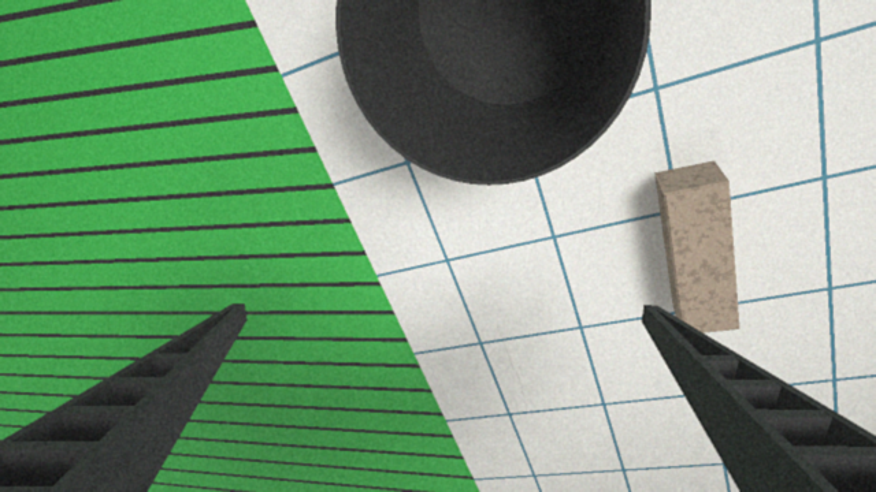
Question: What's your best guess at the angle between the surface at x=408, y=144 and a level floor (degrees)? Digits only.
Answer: 89

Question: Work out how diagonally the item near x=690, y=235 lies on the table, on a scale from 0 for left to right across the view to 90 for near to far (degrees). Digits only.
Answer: 72

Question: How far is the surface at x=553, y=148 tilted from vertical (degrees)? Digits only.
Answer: 1

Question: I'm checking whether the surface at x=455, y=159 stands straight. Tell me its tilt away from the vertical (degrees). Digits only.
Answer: 1

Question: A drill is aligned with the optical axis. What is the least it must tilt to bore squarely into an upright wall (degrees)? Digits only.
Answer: 58

